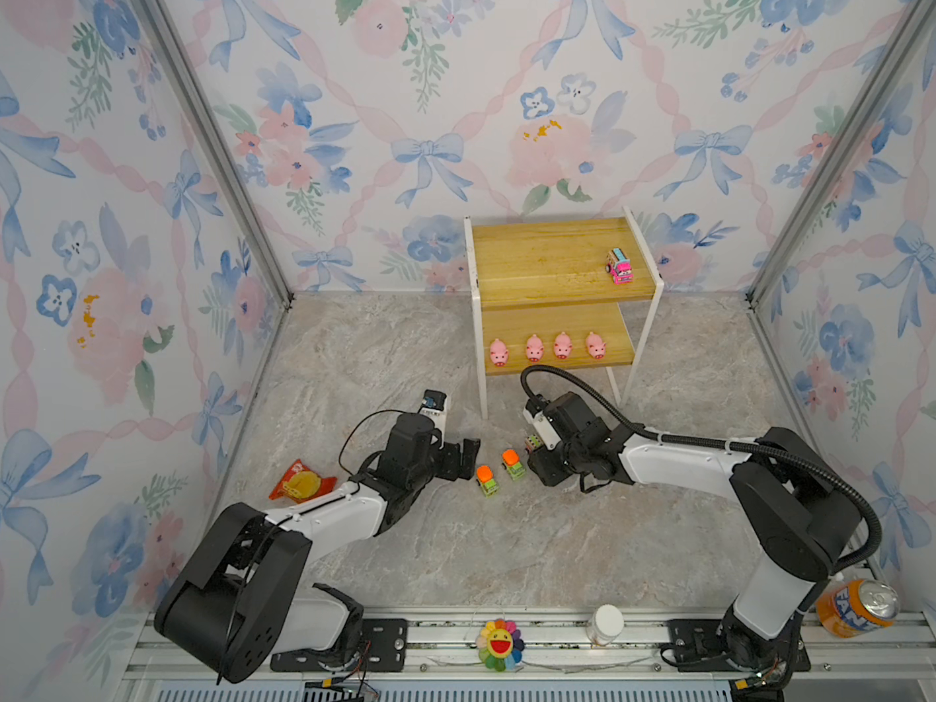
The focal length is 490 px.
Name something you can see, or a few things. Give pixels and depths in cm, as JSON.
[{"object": "orange soda can", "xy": [859, 606], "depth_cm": 69.4}, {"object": "white round knob", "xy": [607, 623], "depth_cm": 70.8}, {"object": "aluminium base rail", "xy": [809, 667], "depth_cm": 73.2}]
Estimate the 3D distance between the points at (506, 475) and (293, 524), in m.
0.49
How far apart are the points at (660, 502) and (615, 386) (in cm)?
25.7
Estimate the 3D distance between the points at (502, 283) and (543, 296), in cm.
7.1
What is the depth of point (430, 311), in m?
1.20
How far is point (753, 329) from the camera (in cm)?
118.3
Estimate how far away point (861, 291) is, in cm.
91.9
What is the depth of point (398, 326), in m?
1.17
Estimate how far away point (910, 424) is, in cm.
80.4
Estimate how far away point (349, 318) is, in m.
1.18
